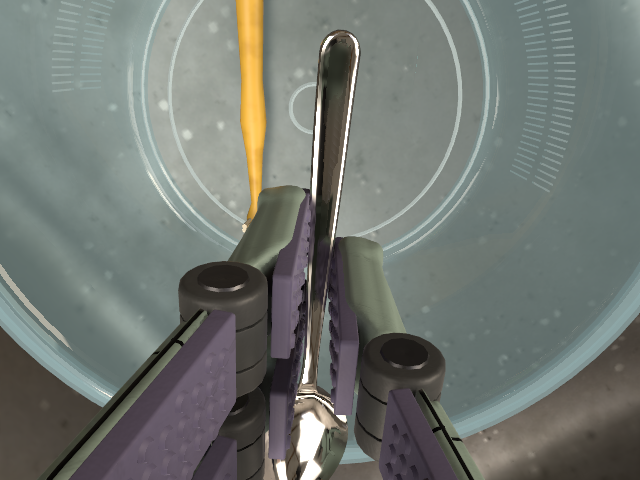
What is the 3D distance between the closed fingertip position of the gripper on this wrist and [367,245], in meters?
0.018

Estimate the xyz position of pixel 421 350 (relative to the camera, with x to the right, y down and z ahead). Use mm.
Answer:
(18, 20, 96)

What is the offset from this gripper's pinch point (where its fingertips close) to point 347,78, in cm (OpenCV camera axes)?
(0.7, -5.1, -0.7)

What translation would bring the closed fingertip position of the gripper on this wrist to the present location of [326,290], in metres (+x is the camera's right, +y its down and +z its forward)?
(0.002, -0.001, 0.008)

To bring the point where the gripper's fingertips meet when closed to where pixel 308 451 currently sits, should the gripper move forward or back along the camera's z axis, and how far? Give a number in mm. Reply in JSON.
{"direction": "forward", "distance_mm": 41}

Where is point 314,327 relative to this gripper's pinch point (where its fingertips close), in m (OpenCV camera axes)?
(-0.001, 0.009, 0.010)

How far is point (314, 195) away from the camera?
0.134m

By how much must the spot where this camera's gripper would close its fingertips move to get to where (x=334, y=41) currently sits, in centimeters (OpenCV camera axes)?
(0.4, -5.8, -1.1)

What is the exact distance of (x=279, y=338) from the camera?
0.100 metres

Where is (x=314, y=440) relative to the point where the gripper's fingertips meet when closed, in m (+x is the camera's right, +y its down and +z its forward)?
(-0.001, 0.050, 0.039)

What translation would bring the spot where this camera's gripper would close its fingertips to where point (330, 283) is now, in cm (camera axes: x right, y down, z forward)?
(0.3, -0.3, 0.4)

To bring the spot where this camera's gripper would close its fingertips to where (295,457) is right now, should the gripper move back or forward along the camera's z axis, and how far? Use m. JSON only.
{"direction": "forward", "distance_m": 0.041}

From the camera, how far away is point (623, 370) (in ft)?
1.089

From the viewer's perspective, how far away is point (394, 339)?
9.9cm

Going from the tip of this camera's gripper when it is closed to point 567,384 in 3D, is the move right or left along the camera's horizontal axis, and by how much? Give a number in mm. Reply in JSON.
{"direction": "right", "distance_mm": 156}

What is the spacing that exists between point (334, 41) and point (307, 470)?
130 mm

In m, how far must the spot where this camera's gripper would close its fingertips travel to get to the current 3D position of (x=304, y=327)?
0.023

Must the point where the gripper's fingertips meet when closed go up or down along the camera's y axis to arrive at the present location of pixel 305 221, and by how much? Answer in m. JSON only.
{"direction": "up", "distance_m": 0.018}
